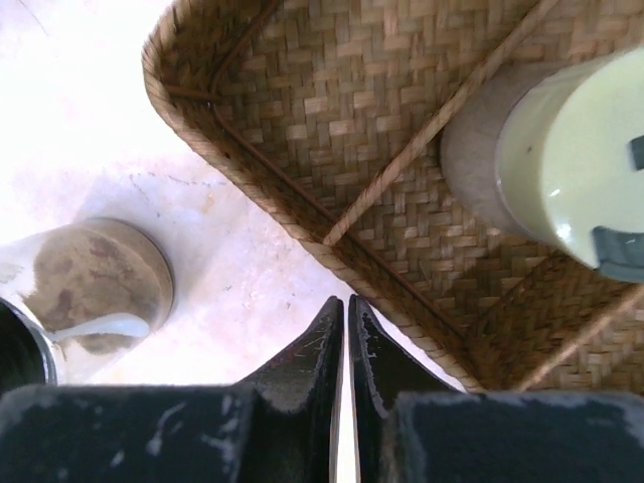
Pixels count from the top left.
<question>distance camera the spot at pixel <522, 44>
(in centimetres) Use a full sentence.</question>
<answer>Measured from the camera, the spot at pixel <522, 44> is 17.3 centimetres away.</answer>
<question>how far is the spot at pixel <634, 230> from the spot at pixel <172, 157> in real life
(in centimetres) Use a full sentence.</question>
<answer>The direct distance between the spot at pixel <172, 157> and the spot at pixel <634, 230> works out to 18.7 centimetres.</answer>
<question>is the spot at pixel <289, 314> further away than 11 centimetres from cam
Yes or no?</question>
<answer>yes</answer>
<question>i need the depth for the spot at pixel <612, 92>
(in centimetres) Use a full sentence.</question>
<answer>The range from the camera to the spot at pixel <612, 92> is 7.8 centimetres.</answer>
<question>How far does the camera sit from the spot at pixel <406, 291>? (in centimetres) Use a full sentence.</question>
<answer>The z-distance from the camera to the spot at pixel <406, 291> is 20.1 centimetres.</answer>
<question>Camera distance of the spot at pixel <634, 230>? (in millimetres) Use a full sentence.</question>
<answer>The distance between the lens and the spot at pixel <634, 230> is 84 millimetres.</answer>
